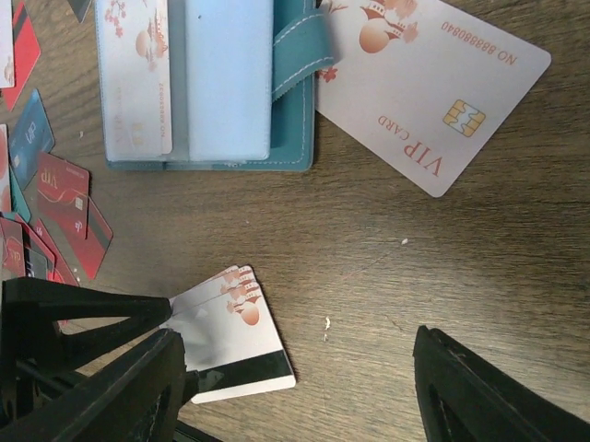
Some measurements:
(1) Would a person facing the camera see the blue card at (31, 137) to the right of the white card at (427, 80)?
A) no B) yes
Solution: B) yes
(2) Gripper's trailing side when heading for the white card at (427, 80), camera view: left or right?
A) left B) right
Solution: A) left
